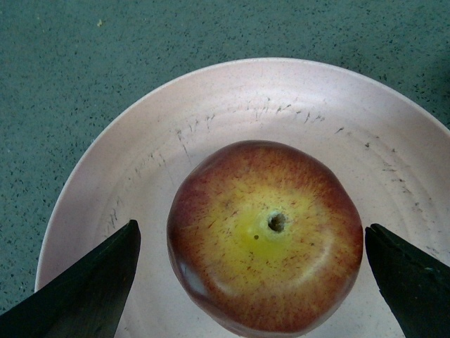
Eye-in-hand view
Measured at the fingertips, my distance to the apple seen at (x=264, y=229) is 16 mm.
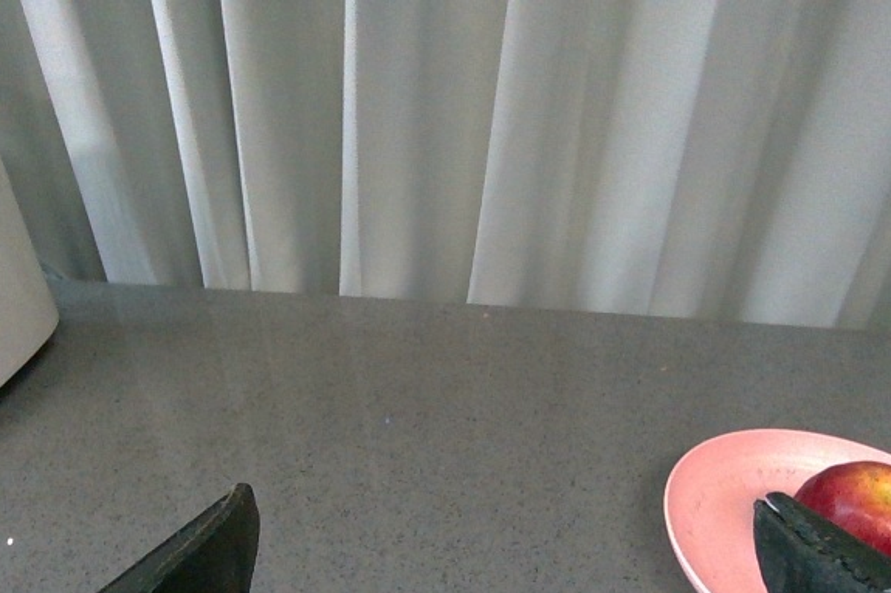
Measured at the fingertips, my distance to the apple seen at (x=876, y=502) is 341 mm.
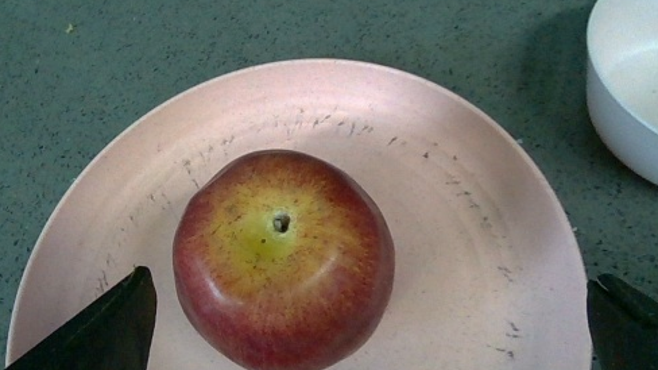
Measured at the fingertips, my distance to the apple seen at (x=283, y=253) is 64 mm.
